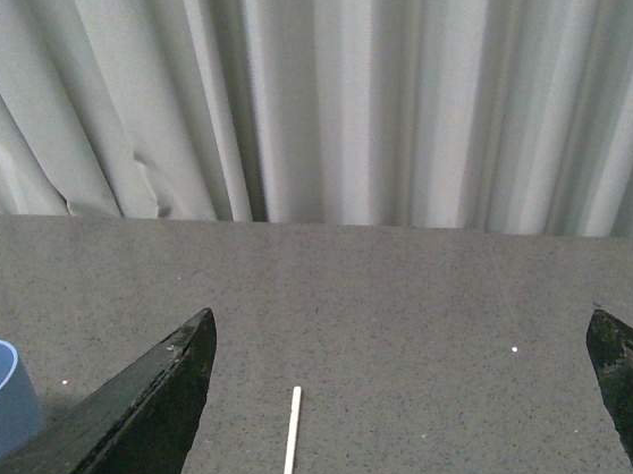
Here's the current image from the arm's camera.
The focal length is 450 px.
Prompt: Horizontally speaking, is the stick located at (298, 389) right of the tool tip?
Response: no

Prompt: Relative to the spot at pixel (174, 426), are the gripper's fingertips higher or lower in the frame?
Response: higher

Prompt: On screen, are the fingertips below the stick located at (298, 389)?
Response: no

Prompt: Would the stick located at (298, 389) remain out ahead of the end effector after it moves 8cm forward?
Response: yes

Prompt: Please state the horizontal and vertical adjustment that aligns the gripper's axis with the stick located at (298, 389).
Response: left 6.2cm, down 28.2cm

